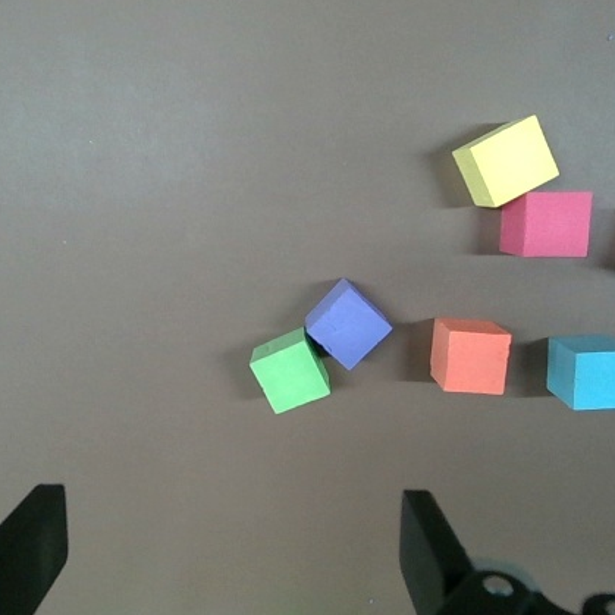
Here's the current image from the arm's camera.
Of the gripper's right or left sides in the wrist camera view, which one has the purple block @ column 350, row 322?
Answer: right
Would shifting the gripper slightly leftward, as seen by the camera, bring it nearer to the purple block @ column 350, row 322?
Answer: no
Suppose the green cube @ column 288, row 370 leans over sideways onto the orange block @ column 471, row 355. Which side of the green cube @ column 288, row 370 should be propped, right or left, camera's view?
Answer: right
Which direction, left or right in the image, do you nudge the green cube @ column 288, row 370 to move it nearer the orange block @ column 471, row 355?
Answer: right
